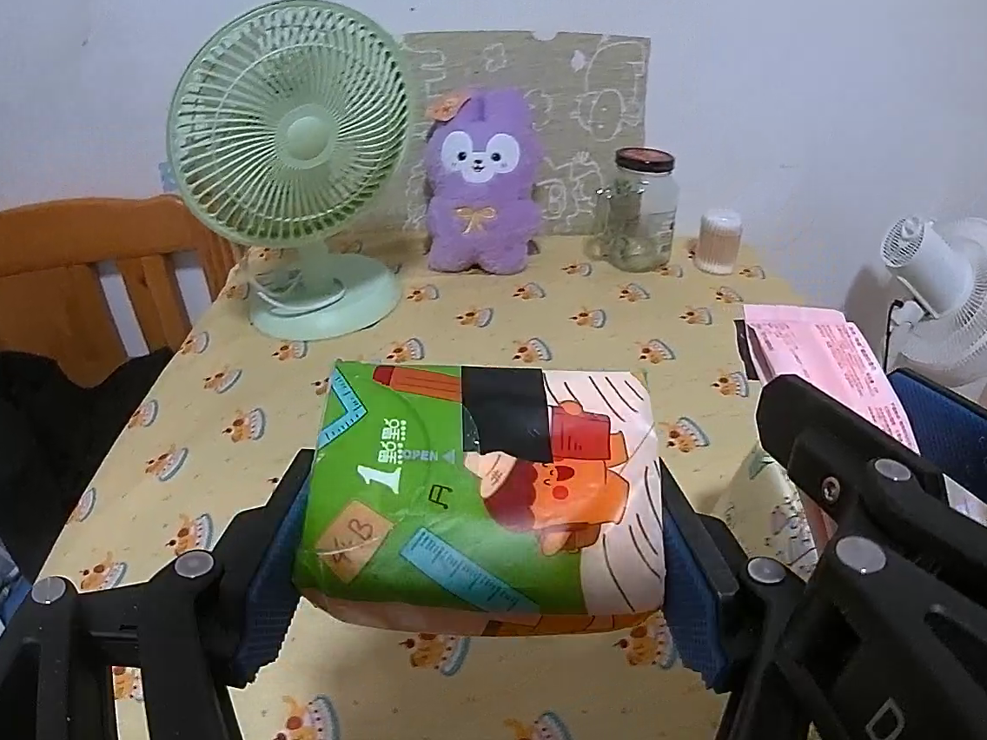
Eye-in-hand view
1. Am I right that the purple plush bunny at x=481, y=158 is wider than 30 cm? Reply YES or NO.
NO
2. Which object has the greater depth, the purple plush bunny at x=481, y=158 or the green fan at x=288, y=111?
The purple plush bunny
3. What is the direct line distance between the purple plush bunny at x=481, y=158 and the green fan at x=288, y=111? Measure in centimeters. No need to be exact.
About 27 cm
